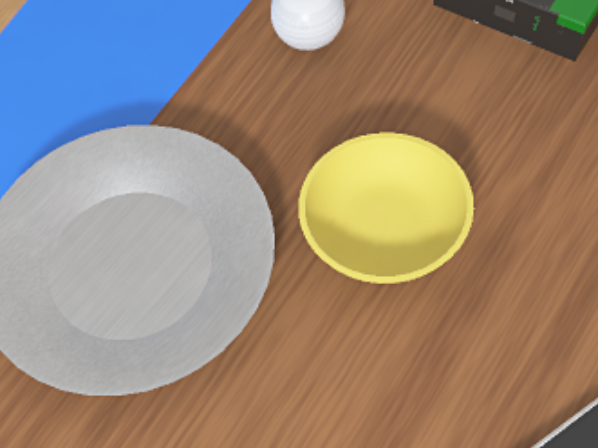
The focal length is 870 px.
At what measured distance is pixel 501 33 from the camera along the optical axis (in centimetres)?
48.9

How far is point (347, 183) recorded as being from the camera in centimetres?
44.0

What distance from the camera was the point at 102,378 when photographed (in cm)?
39.0

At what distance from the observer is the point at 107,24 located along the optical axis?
0.517 m

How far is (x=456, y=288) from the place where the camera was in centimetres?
41.5

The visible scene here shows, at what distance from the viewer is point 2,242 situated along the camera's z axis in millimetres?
431

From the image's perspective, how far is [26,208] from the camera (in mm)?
441
